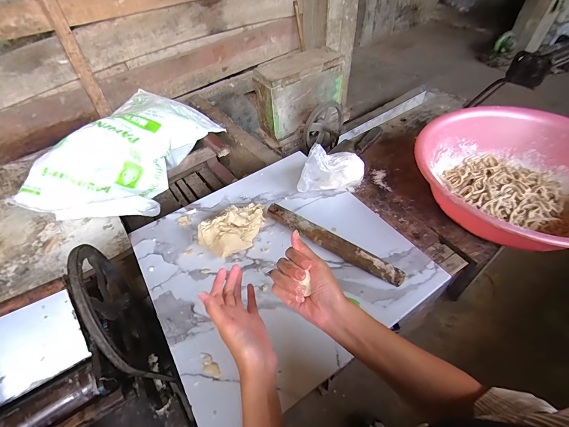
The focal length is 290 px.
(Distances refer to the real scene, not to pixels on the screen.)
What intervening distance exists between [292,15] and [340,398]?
2068 mm

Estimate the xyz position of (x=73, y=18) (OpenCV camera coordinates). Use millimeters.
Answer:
(-851, -784, 1159)

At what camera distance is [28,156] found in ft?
4.042

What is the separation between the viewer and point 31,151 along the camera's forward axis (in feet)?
4.258

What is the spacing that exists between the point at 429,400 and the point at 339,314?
0.437 feet

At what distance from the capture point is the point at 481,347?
4.319 ft

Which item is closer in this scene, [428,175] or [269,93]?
[428,175]

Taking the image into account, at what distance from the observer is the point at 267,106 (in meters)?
1.074

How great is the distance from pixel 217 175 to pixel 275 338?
94.9cm

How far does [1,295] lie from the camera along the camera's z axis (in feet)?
2.696

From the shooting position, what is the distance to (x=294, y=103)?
109.8 cm

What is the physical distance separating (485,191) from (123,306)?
804 mm

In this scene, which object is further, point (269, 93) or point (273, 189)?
point (269, 93)

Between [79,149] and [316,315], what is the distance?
3.340ft

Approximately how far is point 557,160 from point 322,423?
113.8 cm

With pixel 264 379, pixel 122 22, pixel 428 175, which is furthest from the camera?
pixel 122 22

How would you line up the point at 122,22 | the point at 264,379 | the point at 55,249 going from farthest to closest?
1. the point at 122,22
2. the point at 55,249
3. the point at 264,379

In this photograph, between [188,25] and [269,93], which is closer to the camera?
[269,93]

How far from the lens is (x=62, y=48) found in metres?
1.181

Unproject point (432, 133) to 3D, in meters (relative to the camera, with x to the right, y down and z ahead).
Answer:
(0.349, -0.188, 0.679)

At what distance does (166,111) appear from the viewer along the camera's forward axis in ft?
3.577

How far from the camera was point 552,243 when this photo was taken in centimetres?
46.3

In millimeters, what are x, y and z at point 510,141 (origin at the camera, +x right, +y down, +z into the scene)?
(573, -182, 729)
